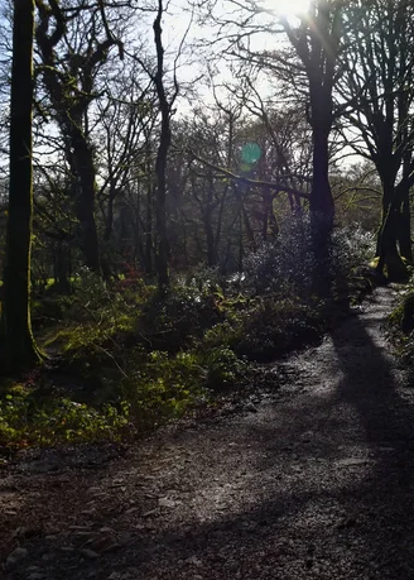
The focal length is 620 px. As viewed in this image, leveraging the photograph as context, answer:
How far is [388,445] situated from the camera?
5.77 metres

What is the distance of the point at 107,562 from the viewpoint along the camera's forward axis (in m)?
3.92

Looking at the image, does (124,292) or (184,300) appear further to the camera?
(124,292)

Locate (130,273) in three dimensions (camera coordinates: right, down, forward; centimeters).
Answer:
(-259, -56, 2108)

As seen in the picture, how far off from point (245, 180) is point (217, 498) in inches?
592

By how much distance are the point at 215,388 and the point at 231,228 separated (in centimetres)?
3740

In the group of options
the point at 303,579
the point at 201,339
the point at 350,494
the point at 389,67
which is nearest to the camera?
the point at 303,579

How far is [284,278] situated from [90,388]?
8.10 m

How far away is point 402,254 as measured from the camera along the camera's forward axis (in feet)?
92.2

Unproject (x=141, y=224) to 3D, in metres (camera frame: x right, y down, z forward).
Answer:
(-4.81, -4.85, 45.98)

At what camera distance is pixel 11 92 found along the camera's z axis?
1132 centimetres

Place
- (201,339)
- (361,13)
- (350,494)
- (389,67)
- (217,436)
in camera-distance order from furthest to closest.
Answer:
1. (389,67)
2. (361,13)
3. (201,339)
4. (217,436)
5. (350,494)

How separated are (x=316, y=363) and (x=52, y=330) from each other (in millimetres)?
9312

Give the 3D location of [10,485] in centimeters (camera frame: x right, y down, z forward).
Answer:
(-180, 179, 566)

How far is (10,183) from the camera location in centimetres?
1140

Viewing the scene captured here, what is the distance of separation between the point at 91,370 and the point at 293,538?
7.66 metres

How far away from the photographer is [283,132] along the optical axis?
117 ft

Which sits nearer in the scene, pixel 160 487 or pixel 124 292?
pixel 160 487

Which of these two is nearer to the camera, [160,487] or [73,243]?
[160,487]

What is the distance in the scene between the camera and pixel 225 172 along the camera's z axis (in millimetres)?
20103

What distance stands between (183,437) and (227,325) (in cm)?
545

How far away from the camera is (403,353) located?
9734 mm

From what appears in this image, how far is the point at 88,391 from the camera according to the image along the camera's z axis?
10143 millimetres
